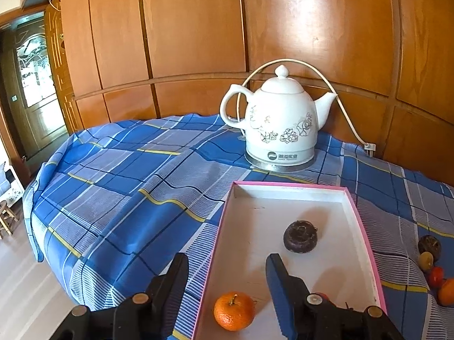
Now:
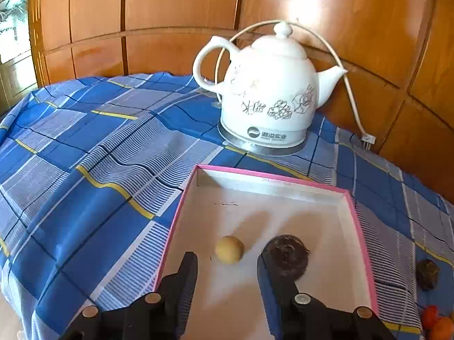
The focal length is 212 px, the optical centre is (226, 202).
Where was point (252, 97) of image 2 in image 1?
[267, 129]
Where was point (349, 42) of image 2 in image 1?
[338, 67]
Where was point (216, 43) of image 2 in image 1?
[235, 89]
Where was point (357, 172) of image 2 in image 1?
[360, 175]
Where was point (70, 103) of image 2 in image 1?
[113, 143]
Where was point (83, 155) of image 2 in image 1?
[139, 183]
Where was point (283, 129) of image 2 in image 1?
[294, 150]
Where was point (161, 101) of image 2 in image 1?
[196, 138]
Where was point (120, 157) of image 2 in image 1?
[172, 182]
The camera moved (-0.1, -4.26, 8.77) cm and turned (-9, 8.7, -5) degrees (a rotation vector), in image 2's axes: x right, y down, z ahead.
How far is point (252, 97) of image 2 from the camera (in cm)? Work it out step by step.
Match in image 1: (267, 129)
Lens distortion: too large to triangulate
Depth ≈ 25.5 cm
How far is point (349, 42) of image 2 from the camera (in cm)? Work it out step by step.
Match in image 1: (338, 67)
Lens distortion: too large to triangulate
Depth ≈ 27.4 cm
